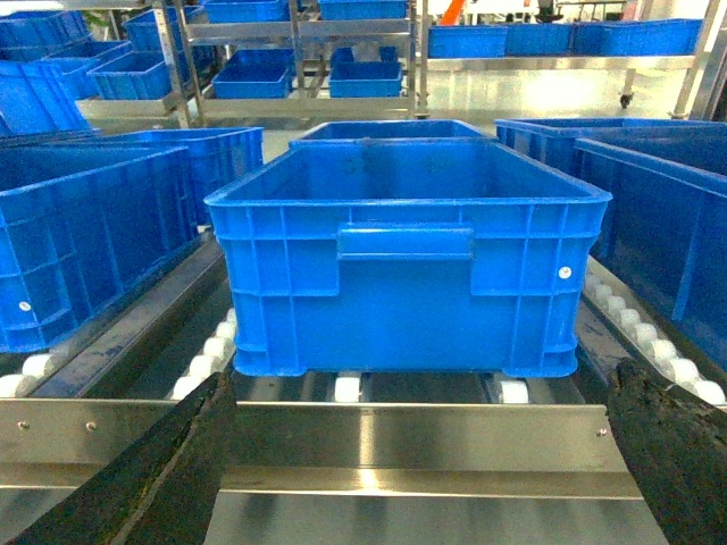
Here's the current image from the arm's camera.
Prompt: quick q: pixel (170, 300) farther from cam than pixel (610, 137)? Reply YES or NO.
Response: NO

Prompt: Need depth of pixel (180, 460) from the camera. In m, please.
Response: around 0.074 m

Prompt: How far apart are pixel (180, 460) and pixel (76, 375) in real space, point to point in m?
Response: around 0.391 m

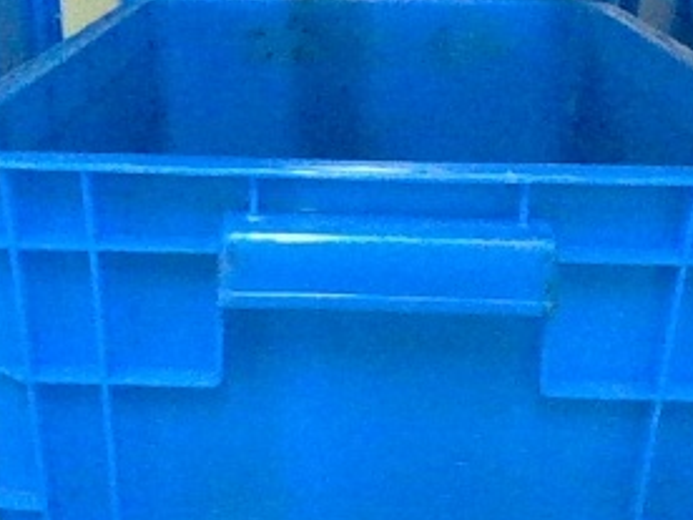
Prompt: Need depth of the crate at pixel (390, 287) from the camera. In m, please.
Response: around 0.313 m

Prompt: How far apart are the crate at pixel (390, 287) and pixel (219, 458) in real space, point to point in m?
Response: around 0.095 m

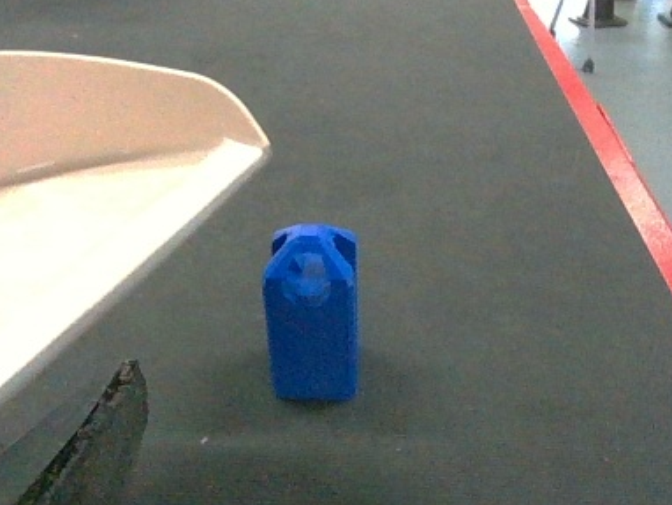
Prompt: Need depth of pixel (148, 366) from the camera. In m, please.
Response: around 0.417 m

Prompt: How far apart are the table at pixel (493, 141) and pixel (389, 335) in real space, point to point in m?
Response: around 0.326 m

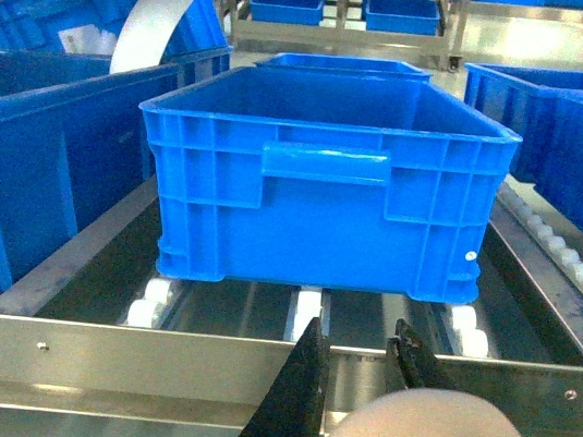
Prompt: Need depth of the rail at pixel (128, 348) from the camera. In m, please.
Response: around 0.334 m

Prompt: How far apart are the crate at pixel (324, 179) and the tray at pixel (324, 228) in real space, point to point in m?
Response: around 0.058 m

